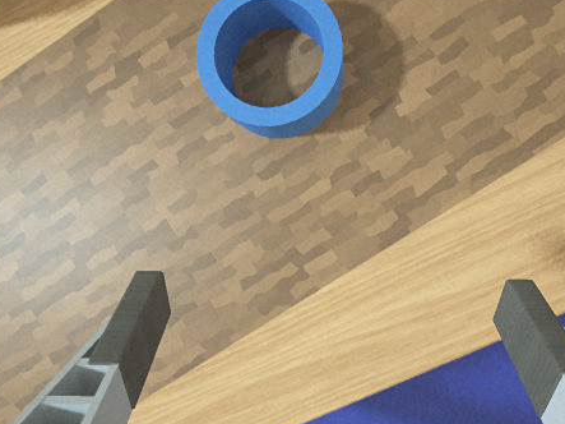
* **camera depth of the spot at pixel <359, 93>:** 13.3 inches
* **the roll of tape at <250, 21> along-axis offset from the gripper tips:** 9.5 inches
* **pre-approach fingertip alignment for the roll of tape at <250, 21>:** Left 2.1 inches, up 1.9 inches
